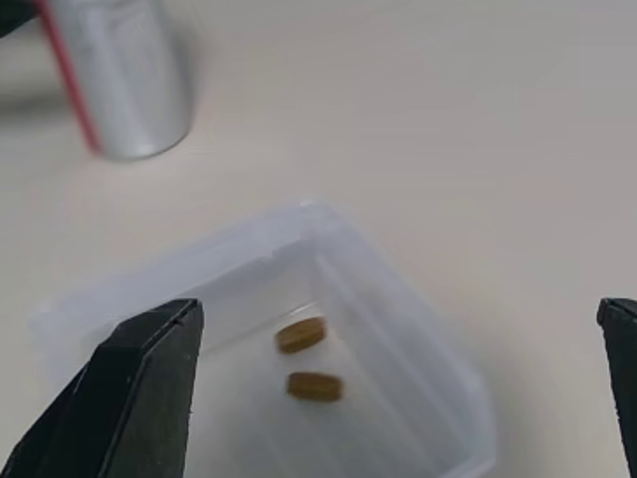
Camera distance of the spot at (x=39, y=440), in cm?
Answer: It's roughly 8.7 cm from the lens.
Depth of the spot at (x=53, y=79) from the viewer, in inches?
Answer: About 16.3 in from the camera.
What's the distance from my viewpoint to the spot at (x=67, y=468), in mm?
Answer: It's about 82 mm away.
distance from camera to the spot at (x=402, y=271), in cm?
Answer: I'd estimate 27.9 cm.
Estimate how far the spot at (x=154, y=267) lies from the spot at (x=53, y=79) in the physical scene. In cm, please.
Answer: 21.6 cm or so.
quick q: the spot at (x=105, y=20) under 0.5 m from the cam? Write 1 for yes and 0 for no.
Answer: 1
